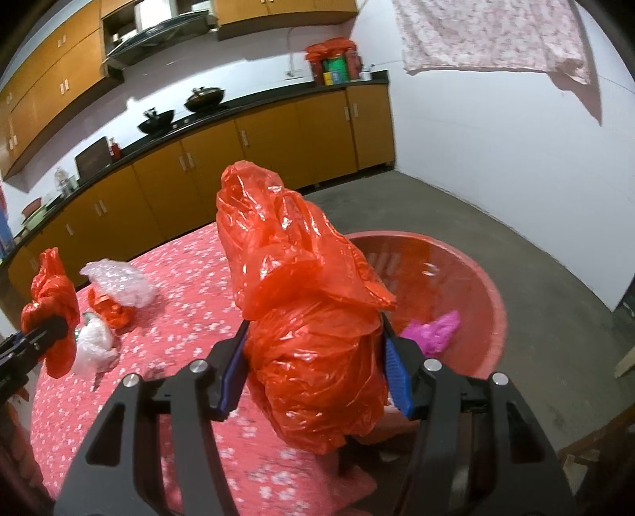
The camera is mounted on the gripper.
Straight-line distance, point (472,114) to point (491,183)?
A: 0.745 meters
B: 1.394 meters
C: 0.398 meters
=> C
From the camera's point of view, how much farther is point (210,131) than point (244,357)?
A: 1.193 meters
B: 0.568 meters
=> A
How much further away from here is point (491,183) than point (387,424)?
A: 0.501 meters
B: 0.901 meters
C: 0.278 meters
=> B
